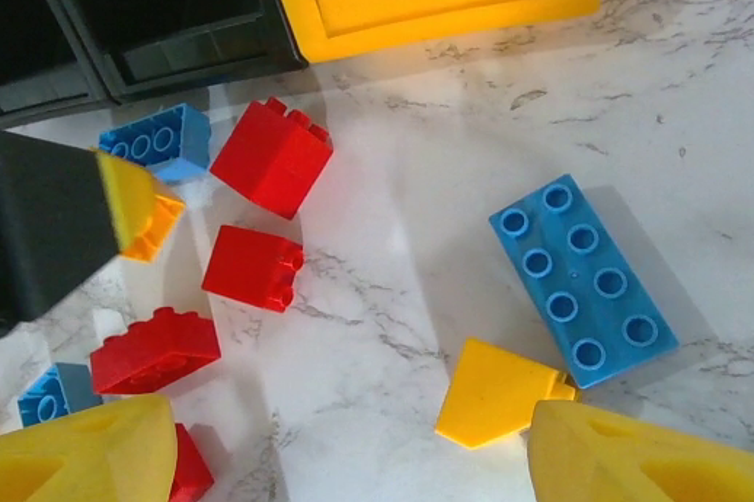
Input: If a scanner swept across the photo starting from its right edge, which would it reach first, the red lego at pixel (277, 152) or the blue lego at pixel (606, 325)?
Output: the blue lego
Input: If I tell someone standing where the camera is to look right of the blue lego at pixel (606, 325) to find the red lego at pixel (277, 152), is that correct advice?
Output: no
